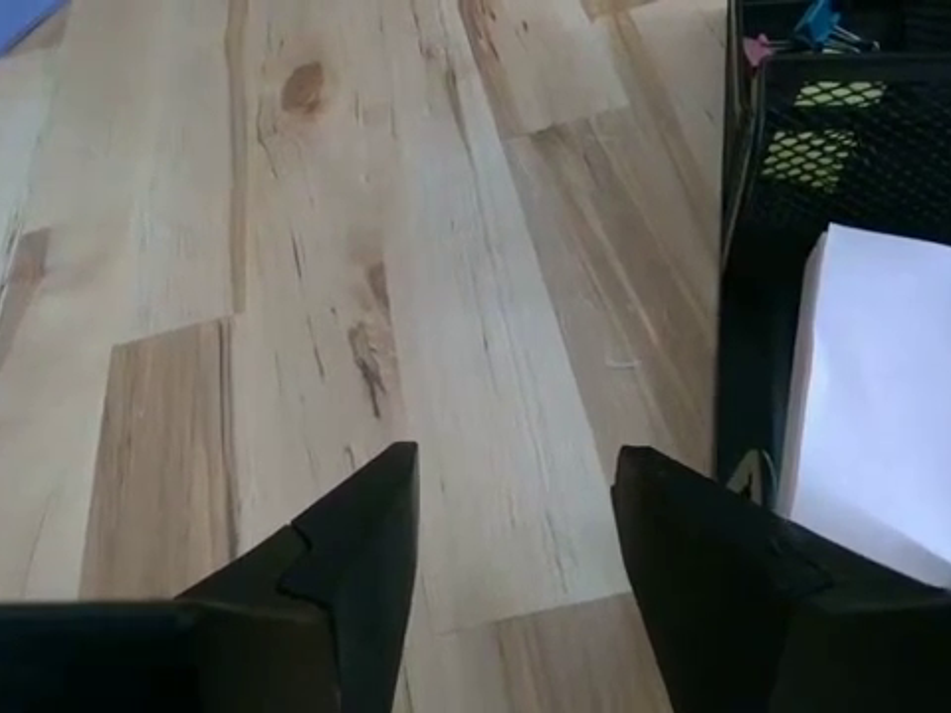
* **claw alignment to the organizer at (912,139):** 81 mm right, then 52 mm up
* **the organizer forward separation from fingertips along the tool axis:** 44 mm
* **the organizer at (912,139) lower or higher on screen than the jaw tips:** higher
